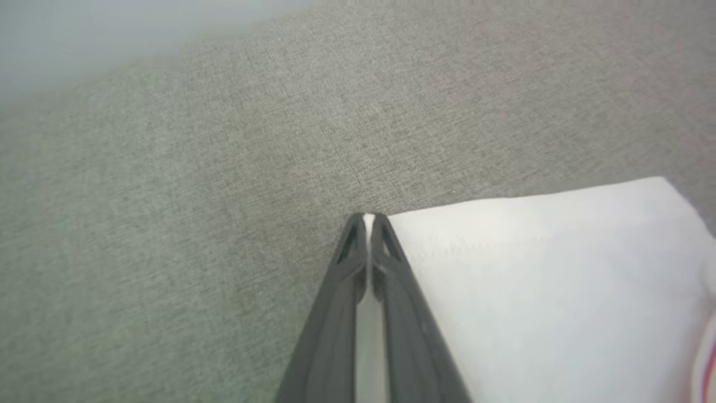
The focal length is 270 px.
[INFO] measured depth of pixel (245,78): 13 centimetres
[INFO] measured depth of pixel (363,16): 15 centimetres
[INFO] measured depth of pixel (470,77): 14 centimetres
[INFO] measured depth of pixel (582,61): 14 centimetres
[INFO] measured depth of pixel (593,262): 11 centimetres
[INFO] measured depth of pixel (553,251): 11 centimetres
